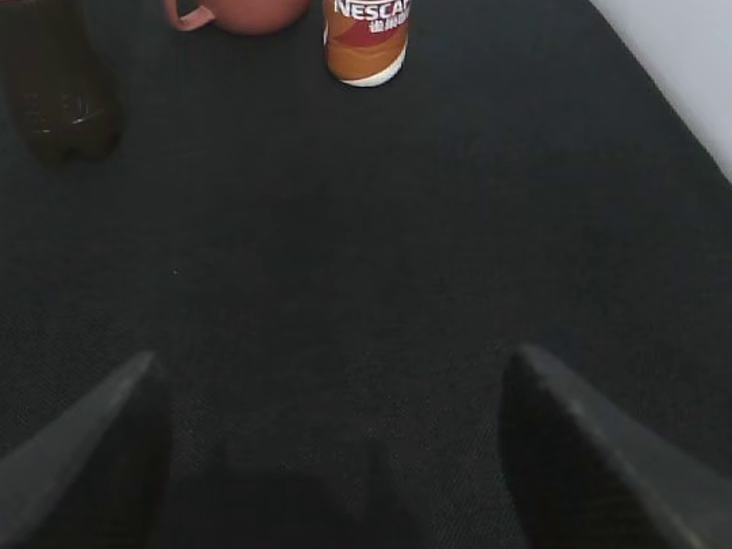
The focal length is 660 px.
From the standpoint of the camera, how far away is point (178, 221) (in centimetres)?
32.0

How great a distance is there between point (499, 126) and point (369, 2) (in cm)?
9.7

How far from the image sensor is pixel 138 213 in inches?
12.67

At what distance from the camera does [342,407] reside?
0.878 feet

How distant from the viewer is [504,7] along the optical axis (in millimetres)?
436

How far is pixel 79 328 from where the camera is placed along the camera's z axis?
28.3 centimetres

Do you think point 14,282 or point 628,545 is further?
point 14,282

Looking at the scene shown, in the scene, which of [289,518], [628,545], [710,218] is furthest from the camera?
[710,218]

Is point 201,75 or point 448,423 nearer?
point 448,423

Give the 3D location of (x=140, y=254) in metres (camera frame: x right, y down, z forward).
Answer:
(-0.105, -0.009, 0.308)

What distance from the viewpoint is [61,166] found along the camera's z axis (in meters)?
0.34

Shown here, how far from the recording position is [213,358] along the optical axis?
278 millimetres

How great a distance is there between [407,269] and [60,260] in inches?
6.30

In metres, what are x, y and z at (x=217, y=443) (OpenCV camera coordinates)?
(-0.057, 0.065, 0.257)

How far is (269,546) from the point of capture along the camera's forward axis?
0.775 ft

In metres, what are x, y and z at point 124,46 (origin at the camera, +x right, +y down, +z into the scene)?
(-0.146, -0.137, 0.397)

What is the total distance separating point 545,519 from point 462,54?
1.157ft

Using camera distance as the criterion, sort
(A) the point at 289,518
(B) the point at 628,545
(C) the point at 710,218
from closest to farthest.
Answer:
(B) the point at 628,545, (A) the point at 289,518, (C) the point at 710,218

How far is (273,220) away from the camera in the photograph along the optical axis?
1.060ft

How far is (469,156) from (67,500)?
0.30m

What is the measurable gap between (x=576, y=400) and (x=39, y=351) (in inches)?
9.71

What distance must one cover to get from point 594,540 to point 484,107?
1.057 feet

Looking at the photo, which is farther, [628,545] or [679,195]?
[679,195]
